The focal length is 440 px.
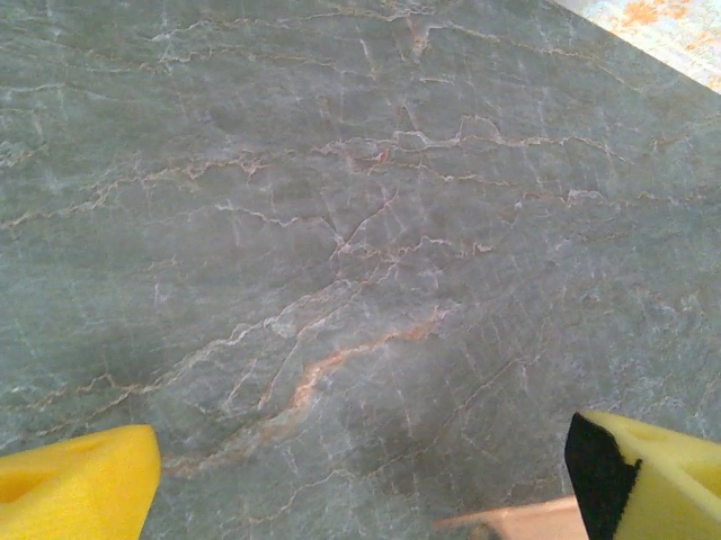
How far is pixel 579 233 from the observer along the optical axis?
0.287 meters

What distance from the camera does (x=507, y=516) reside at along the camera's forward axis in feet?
0.718

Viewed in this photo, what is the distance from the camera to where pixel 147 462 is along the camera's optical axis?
8.5cm

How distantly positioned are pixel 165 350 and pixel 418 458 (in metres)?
0.121

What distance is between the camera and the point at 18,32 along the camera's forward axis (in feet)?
0.524

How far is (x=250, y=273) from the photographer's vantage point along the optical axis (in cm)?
18.2

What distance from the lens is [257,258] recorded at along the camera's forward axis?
0.607 feet

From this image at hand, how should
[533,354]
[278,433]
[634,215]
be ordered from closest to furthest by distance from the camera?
[278,433]
[533,354]
[634,215]

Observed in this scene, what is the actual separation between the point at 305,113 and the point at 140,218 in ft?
0.296

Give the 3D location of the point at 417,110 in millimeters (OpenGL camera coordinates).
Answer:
(34, 88, -241)

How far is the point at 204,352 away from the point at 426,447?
110 millimetres

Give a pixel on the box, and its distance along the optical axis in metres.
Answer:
[513, 520], 0.220 metres

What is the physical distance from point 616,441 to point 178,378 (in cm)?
14.1

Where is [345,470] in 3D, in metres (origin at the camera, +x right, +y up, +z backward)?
(-0.004, -0.084, -0.185)

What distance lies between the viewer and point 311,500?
17.7cm

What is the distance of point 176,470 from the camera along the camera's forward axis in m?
0.157

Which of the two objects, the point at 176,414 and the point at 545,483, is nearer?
the point at 176,414
